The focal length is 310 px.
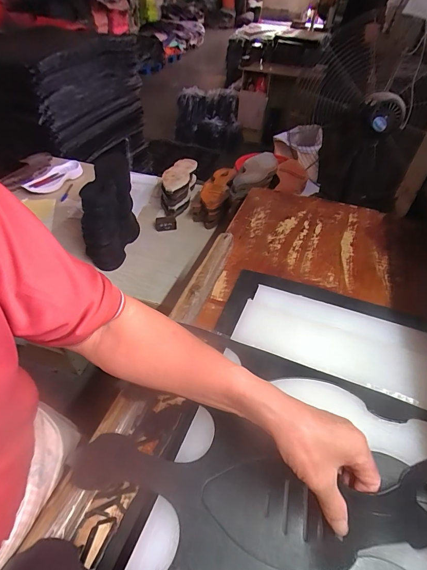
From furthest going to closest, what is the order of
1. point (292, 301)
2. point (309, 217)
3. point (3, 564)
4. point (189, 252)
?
1. point (189, 252)
2. point (309, 217)
3. point (292, 301)
4. point (3, 564)

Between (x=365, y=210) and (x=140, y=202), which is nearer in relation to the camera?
(x=365, y=210)

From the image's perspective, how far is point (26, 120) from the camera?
60.46 inches

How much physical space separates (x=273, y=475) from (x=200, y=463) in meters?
0.083

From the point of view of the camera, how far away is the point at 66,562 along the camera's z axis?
0.303 m

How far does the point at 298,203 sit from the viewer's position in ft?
2.755

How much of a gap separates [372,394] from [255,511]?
21.6 cm

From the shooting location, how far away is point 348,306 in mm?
568

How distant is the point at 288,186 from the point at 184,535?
1022 millimetres

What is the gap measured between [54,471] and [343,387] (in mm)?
390

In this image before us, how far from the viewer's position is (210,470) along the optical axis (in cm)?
35.7

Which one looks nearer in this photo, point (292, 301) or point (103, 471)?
point (103, 471)

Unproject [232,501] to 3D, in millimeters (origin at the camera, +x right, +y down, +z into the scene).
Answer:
(20, 231, 339)

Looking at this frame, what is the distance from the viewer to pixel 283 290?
0.585 meters

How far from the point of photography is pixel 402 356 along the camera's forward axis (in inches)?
18.68

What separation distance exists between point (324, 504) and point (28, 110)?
190.4cm

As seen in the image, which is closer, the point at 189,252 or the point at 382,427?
the point at 382,427

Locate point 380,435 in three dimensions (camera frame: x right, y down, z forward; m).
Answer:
(0.206, 0.185, 0.389)

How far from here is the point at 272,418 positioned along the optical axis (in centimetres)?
30.2

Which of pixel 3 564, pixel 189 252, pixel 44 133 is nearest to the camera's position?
pixel 3 564

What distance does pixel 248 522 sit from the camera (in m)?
0.327

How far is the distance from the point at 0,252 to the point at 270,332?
0.379 m

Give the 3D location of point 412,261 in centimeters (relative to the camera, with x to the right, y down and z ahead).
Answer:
(44.9, -5.5, 70.5)
